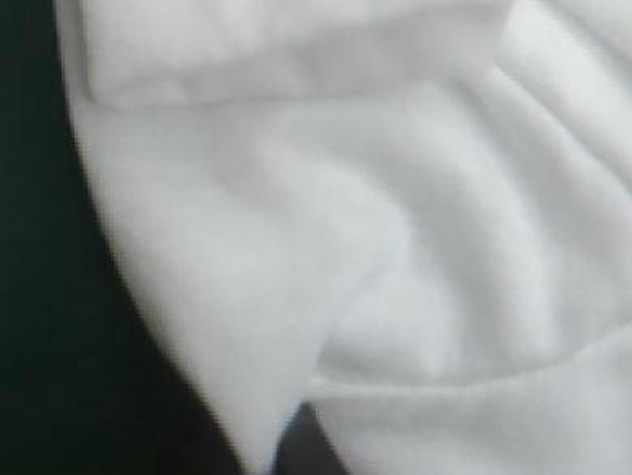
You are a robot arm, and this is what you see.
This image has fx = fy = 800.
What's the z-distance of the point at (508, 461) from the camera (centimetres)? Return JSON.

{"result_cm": 12.6}

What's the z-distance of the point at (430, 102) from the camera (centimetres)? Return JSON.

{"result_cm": 11.6}

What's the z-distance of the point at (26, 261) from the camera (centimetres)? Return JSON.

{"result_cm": 11.0}

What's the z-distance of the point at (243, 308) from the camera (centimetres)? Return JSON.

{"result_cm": 11.0}

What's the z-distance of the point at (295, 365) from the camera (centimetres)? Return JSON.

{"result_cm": 11.4}

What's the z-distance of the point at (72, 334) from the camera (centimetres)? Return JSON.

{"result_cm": 11.3}

